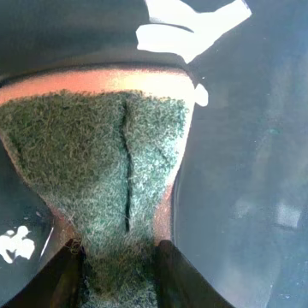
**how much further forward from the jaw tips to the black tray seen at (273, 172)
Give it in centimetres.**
2.0

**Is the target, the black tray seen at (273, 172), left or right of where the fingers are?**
right

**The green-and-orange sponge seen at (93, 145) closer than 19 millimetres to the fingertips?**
No.

